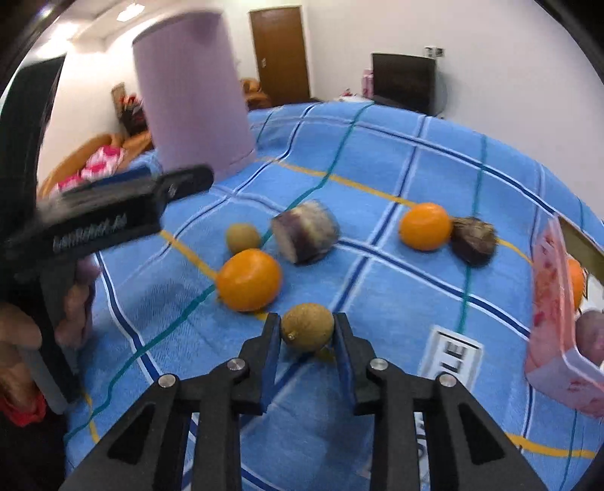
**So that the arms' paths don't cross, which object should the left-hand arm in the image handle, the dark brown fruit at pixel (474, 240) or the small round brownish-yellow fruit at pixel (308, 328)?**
The small round brownish-yellow fruit

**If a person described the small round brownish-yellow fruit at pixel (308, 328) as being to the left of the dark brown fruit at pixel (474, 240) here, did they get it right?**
Yes

